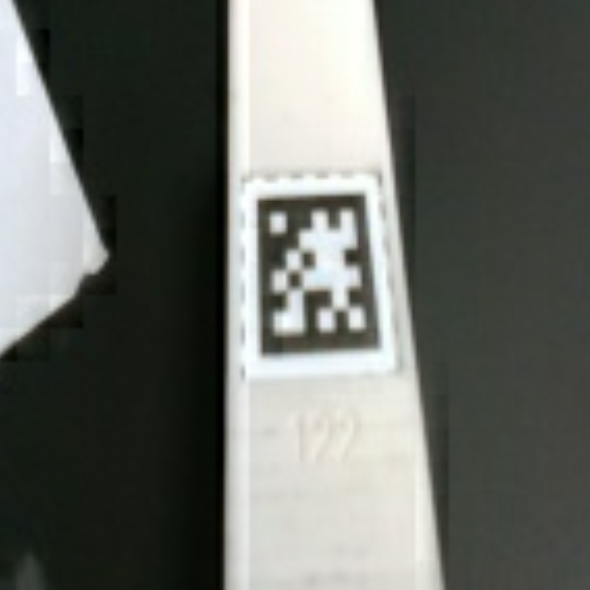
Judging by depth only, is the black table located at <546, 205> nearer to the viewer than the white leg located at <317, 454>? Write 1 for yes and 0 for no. 0
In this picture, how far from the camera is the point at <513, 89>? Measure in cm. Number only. 17.5
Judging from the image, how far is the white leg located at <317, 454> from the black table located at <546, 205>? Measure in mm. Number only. 89
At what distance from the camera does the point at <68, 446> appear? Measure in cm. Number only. 13.2
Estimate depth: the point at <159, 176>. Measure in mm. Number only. 160
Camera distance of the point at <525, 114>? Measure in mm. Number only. 172
